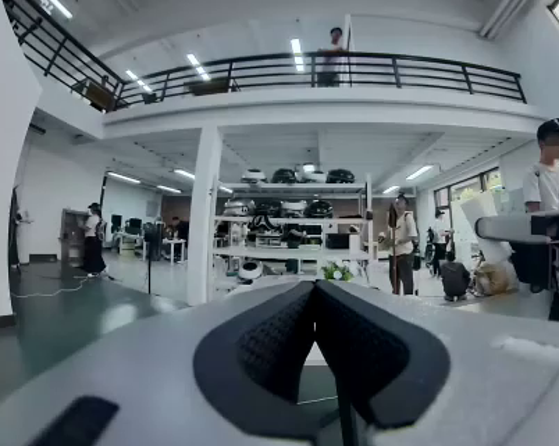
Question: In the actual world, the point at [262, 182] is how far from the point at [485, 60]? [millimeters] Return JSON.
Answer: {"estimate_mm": 4783}

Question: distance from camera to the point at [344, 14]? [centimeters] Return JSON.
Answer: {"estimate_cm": 250.7}

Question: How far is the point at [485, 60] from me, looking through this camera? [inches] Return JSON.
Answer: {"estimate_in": 78.7}

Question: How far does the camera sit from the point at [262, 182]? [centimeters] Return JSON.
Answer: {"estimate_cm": 262.6}

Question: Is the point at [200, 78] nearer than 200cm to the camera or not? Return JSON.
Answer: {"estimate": false}

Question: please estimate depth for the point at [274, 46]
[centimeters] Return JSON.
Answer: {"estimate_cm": 484.4}

